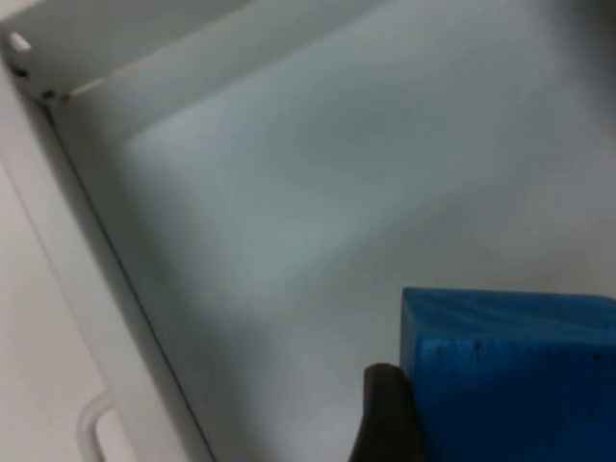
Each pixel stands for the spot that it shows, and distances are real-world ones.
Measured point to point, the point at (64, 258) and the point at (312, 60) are 12.8 cm apart.
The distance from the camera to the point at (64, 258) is 16.3 cm.
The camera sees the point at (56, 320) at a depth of 22.6 cm.
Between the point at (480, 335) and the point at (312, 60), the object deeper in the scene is the point at (312, 60).
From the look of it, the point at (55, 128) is 22.7 cm from the camera.
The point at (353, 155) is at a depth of 23.1 cm.
